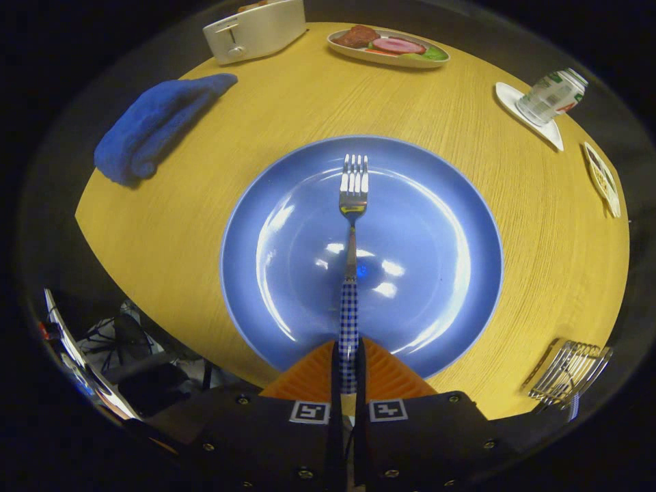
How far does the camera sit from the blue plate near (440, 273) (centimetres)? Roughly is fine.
The camera is 15 cm from the blue plate near (440, 273).

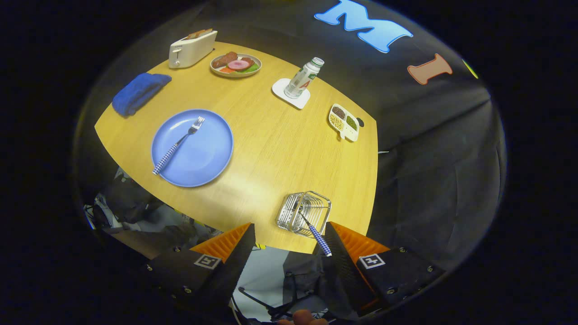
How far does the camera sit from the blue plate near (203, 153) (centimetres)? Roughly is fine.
The camera is 29 cm from the blue plate near (203, 153).

